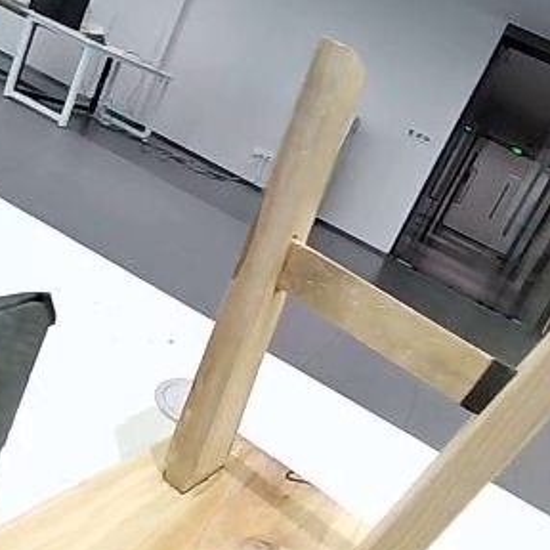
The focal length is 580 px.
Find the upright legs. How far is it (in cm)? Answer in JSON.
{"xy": [266, 270], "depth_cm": 26.0}
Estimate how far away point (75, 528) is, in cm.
21.5
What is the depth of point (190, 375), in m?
0.396
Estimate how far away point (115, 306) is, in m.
0.439
